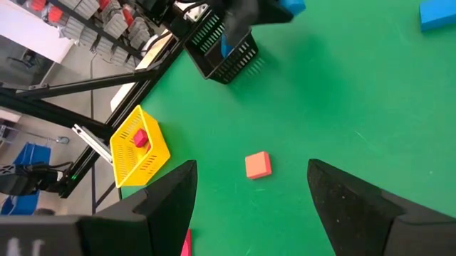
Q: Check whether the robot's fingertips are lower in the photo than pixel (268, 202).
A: No.
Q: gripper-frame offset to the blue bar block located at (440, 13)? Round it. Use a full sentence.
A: Head 8 inches to the right, 3 inches up and 7 inches forward.
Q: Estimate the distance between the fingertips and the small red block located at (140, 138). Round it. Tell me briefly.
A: roughly 17 inches
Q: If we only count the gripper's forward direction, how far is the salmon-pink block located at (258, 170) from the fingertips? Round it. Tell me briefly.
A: 7 inches from the fingertips.
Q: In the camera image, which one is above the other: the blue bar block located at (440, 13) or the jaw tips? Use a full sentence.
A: In the camera image, the blue bar block located at (440, 13) is above the jaw tips.
